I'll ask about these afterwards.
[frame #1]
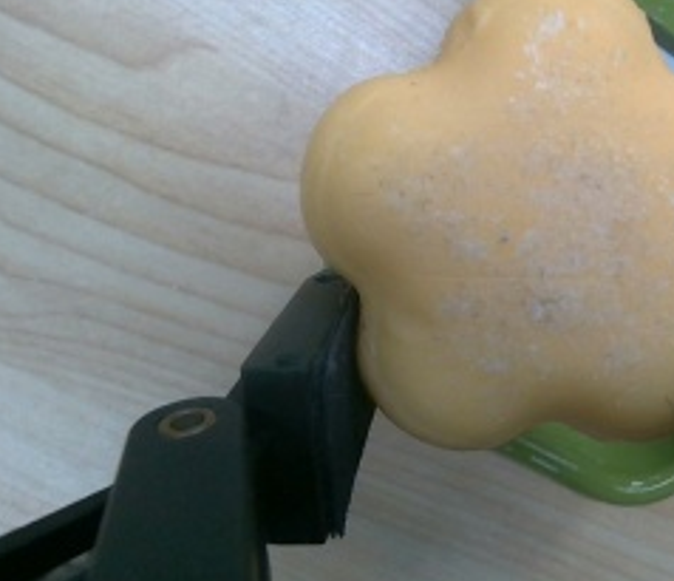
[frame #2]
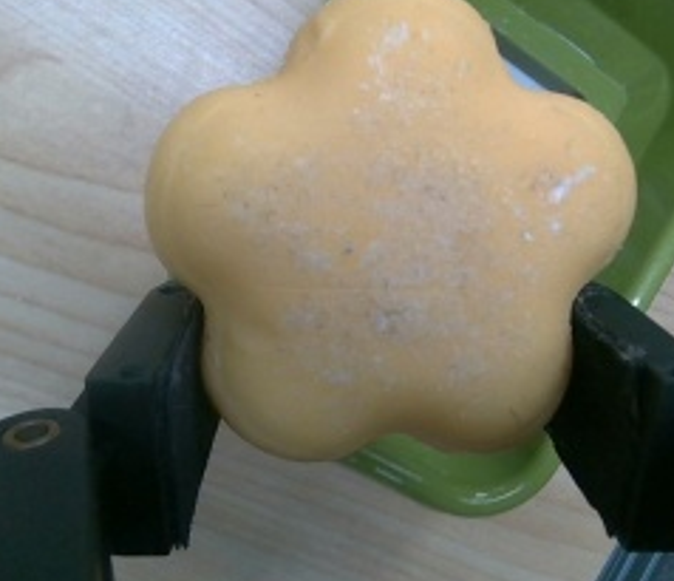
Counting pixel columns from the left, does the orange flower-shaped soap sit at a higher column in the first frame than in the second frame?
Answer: yes
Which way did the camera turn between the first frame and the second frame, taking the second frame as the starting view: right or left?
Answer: left
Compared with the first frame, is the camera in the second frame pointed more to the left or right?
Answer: right
